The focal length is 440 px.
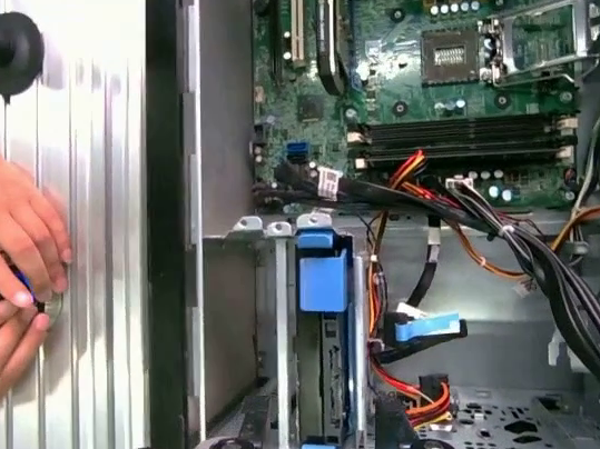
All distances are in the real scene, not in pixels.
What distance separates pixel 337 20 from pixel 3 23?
364 mm

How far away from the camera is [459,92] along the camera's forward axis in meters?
0.34

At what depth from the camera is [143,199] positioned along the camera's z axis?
16.30 inches

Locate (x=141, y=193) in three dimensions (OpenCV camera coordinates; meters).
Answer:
(-0.149, -0.029, 0.414)

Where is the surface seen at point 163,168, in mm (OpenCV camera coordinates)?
(-68, -28, 218)

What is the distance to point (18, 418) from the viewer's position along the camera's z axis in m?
0.43

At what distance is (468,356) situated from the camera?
346mm

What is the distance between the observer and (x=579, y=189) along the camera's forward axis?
31.4cm

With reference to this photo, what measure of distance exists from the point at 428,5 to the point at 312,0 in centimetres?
9.1

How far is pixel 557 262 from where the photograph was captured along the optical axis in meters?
0.26

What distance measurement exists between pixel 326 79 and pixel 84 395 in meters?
0.37

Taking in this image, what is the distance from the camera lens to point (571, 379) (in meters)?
0.33

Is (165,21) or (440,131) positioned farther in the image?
(440,131)

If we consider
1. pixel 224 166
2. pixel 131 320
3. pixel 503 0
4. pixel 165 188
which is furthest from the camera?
pixel 131 320

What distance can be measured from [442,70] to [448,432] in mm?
262

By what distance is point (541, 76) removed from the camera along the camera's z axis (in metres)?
0.32
